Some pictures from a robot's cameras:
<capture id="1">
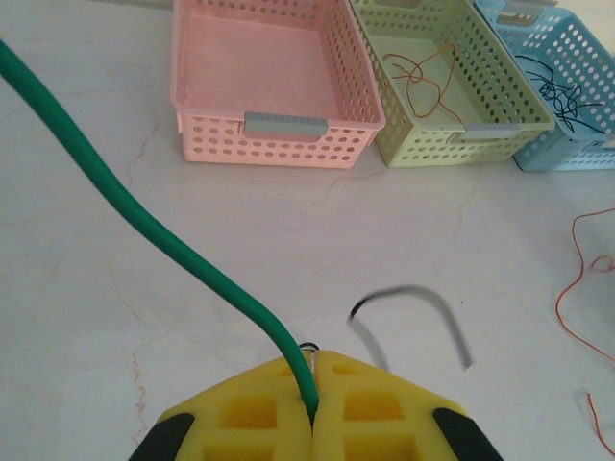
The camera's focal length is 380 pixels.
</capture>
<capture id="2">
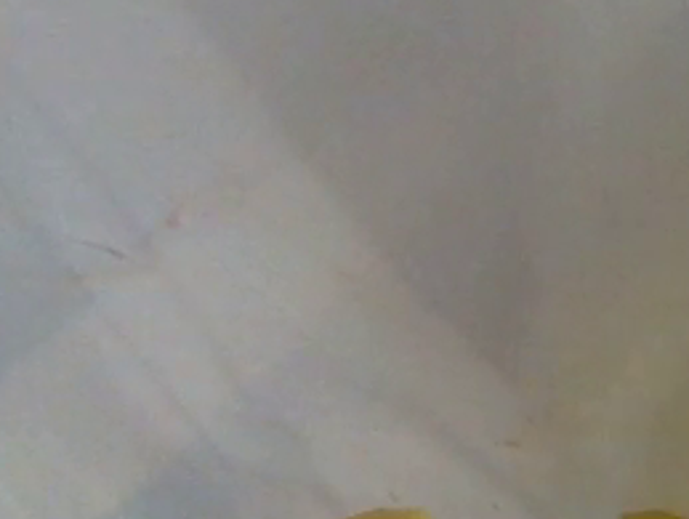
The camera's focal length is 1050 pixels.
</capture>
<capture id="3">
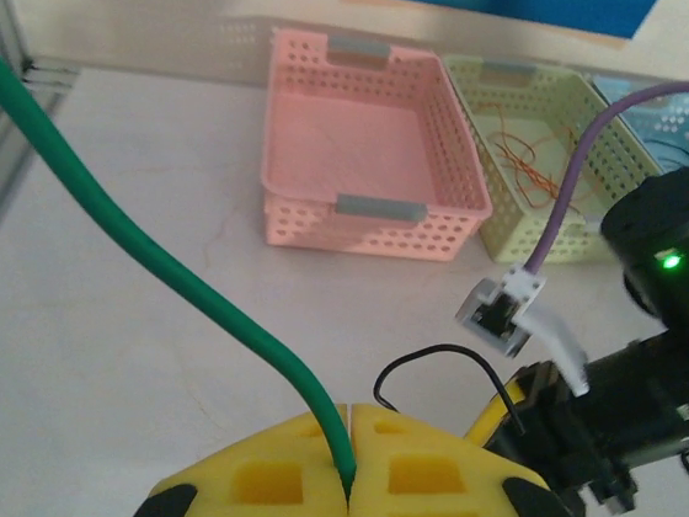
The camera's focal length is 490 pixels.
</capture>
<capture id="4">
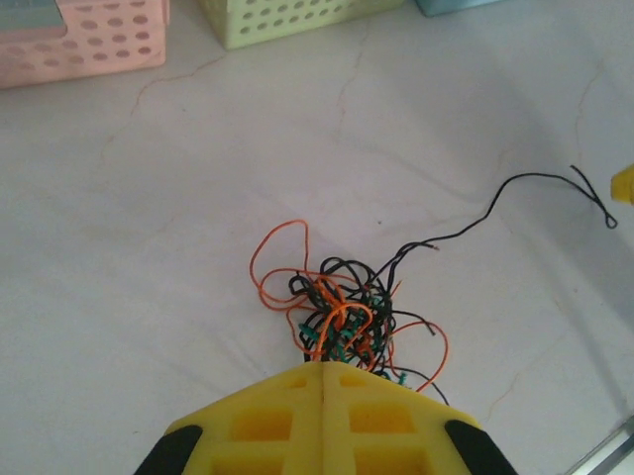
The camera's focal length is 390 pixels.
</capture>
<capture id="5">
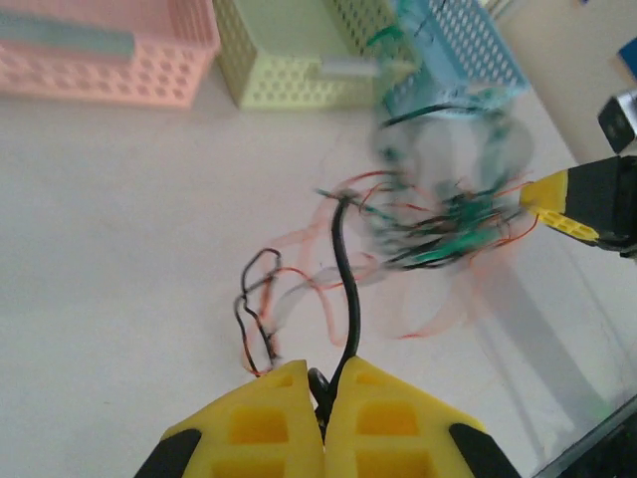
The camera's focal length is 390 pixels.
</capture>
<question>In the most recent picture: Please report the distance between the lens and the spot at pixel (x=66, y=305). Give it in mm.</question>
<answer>260 millimeters.</answer>
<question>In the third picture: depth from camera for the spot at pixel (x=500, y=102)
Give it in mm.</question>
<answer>675 millimeters.</answer>
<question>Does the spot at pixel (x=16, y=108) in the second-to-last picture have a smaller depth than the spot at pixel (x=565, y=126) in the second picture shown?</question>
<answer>No.</answer>
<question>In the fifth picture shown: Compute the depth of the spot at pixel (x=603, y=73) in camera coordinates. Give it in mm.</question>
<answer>683 millimeters.</answer>
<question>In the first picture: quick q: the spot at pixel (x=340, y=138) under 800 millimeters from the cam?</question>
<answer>Yes.</answer>
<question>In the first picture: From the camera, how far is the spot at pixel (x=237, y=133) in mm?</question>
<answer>361 millimeters.</answer>
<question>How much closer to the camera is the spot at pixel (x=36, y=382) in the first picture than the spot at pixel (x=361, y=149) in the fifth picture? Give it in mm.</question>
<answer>182 millimeters.</answer>
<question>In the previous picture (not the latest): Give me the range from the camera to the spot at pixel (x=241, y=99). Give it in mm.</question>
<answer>310 millimeters.</answer>
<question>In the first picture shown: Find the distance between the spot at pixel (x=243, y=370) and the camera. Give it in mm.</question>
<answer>313 millimeters.</answer>
